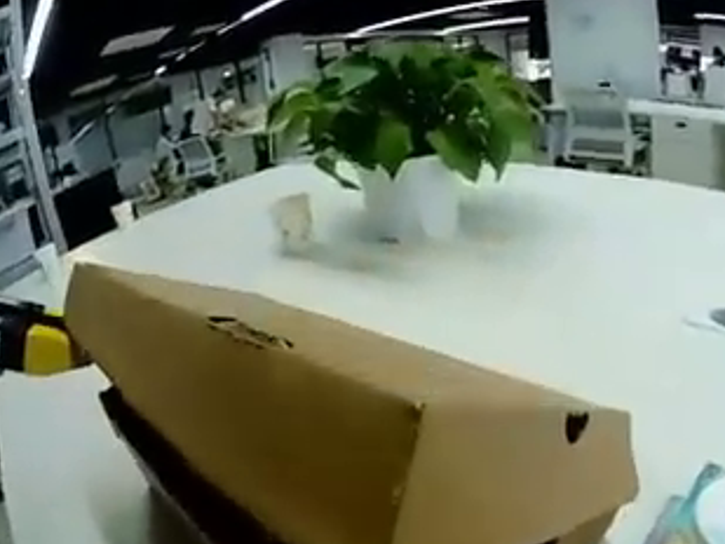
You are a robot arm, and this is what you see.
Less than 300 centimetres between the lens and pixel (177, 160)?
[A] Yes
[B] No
B
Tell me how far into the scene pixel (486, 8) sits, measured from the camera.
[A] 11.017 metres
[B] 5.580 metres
B
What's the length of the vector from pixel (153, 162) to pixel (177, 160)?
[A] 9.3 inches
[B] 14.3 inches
B
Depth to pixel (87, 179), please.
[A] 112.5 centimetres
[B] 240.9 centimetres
B
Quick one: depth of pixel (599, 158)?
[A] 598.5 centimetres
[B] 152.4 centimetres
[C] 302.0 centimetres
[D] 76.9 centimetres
C
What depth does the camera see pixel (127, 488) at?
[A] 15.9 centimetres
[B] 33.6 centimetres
B
